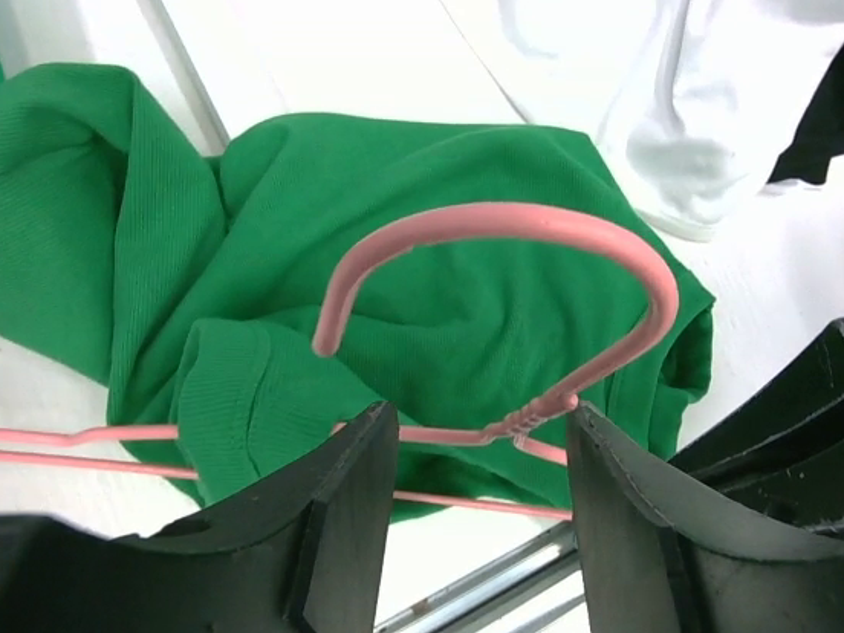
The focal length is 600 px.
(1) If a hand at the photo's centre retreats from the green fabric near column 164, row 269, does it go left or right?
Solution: Right
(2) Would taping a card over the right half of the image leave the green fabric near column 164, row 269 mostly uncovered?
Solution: Yes
